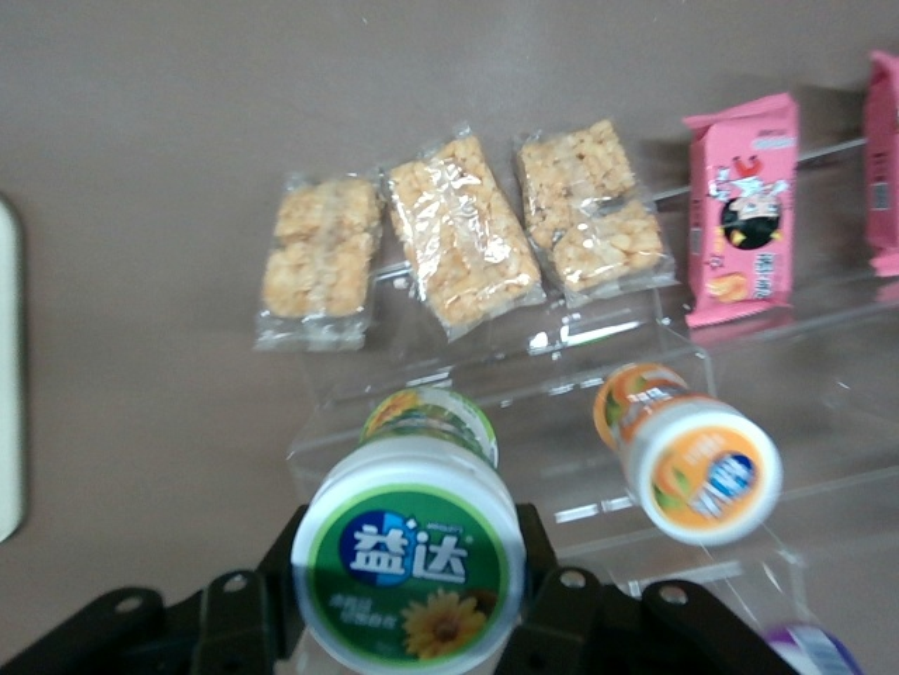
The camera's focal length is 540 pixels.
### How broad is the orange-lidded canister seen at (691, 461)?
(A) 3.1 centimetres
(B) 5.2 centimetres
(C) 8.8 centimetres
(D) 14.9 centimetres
B

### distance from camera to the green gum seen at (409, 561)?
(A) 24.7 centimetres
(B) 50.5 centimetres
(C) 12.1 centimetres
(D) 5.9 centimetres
C

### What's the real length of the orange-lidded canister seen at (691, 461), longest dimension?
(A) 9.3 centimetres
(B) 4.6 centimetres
A

